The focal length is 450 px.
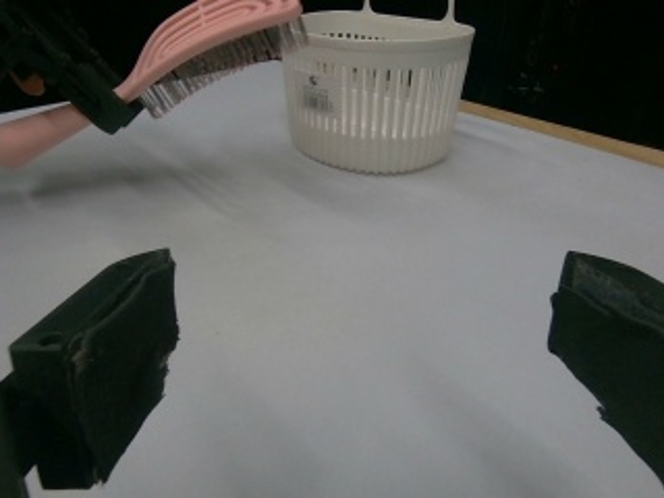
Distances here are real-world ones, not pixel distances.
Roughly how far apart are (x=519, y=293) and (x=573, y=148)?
0.760 ft

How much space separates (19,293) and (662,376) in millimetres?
282

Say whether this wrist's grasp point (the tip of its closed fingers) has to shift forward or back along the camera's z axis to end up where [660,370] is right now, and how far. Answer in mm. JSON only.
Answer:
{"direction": "back", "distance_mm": 43}

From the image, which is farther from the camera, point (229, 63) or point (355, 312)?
point (229, 63)

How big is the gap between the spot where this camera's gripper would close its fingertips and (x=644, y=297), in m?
0.060

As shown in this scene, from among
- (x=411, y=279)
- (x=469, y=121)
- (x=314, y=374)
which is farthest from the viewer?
(x=469, y=121)

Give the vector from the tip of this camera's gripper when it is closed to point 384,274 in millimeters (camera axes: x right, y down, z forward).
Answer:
(25, 8, 146)

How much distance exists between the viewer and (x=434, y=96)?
1.093 feet

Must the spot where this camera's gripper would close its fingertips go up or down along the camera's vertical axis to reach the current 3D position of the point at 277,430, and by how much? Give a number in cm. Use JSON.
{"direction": "down", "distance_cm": 6.5}

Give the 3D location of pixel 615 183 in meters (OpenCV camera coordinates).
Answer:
(0.219, -0.051, 0.354)

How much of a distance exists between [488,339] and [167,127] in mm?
376

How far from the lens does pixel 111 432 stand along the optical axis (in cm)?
6.8

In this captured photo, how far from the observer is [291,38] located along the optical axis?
0.919 feet

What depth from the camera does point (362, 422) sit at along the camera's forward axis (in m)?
0.180

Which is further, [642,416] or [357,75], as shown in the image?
[357,75]

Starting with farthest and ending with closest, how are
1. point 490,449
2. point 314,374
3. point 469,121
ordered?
point 469,121 > point 314,374 > point 490,449

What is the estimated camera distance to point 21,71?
0.833 feet

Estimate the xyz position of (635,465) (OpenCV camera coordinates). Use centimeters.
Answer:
(11.0, 7.9, 16.7)

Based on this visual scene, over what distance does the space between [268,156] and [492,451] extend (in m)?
0.297

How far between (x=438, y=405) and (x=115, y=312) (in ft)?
0.498

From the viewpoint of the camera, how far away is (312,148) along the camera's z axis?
376 mm

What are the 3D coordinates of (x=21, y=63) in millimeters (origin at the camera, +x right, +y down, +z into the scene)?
(-178, -107, 251)

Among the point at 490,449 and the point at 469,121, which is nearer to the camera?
the point at 490,449

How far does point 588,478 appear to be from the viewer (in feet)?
0.535

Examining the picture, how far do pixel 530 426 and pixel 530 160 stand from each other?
0.269m

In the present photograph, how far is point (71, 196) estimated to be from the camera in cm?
33.4

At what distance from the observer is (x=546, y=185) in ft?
1.148
